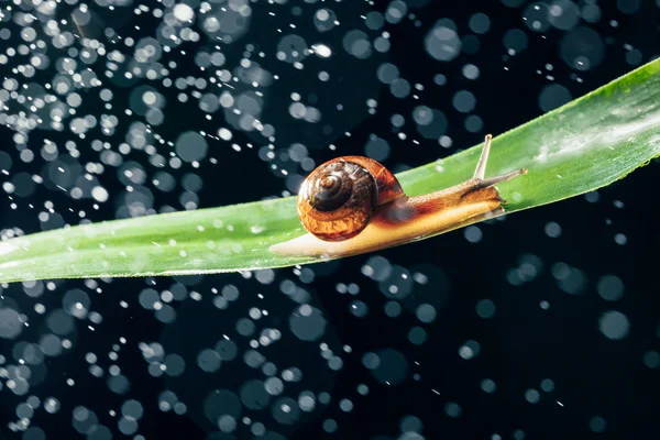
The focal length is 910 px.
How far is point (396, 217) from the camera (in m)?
0.17
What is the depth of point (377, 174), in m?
0.17
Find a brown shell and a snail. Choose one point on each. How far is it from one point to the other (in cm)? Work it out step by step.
Brown shell: pixel (344, 196), depth ≈ 16.9 cm
Snail: pixel (383, 207), depth ≈ 17.3 cm
Difference in the image plane ≈ 0.8 cm
Depth difference = 17.3 - 16.9 = 0.4 cm
Distance = √(difference in the image plane² + depth difference²) = √(0.8² + 0.4²) = 0.9 cm
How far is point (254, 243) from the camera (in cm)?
15.1
